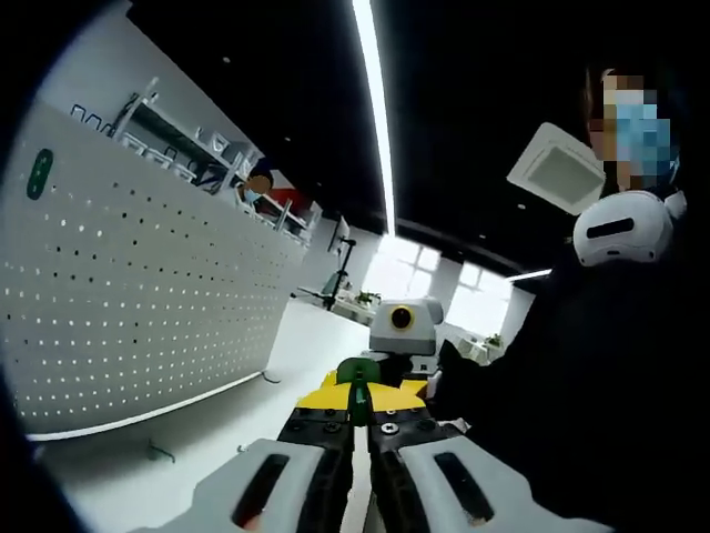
Operator: Tell me the distance from the camera to the spot at (350, 74).
Robot: around 5.2 ft
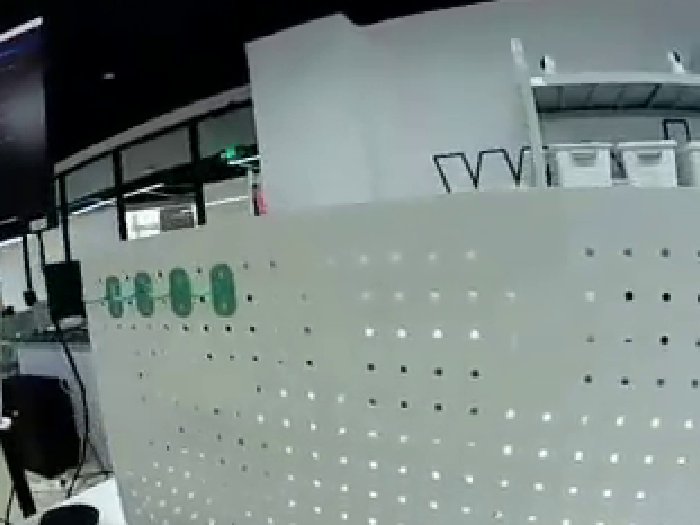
Operator: Tell me the distance from the camera to the spot at (417, 490).
Robot: around 1.1 ft
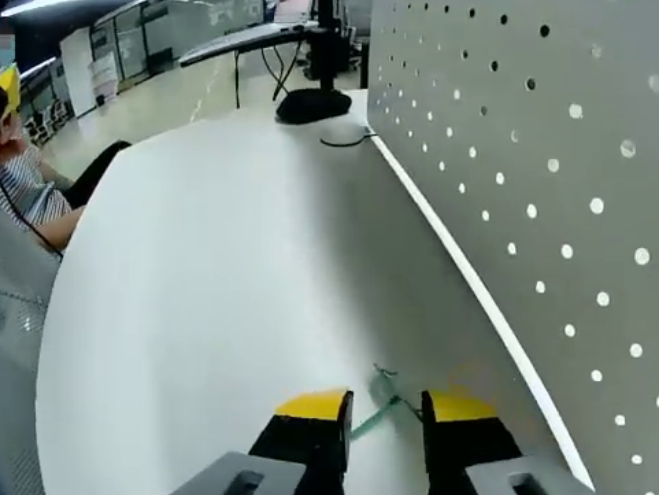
Operator: Tell me the distance from the camera to the spot at (311, 132).
Robot: around 1.1 ft
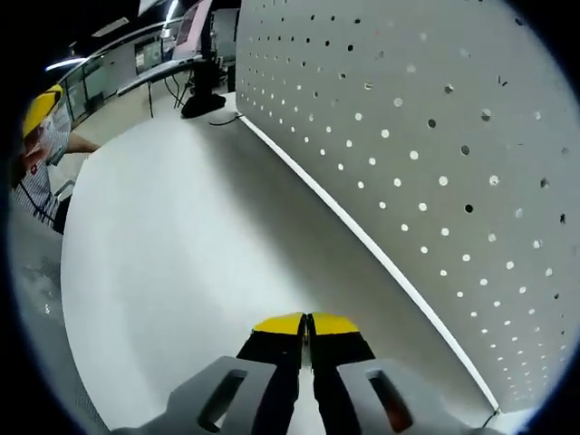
Operator: Tell me the distance from the camera to the spot at (394, 145).
Robot: around 0.4 ft
